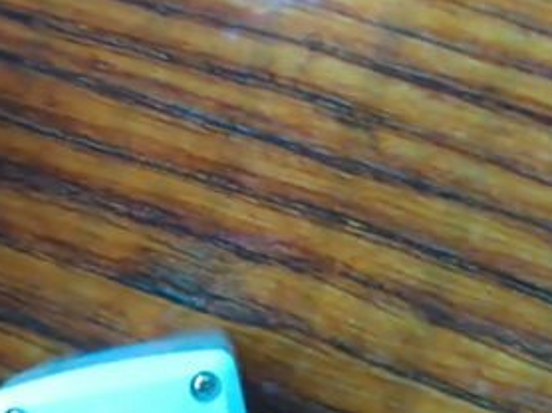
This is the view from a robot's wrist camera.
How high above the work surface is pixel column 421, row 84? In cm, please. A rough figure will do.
Its height is 0 cm.

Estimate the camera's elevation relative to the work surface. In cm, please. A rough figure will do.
It's 31 cm up.

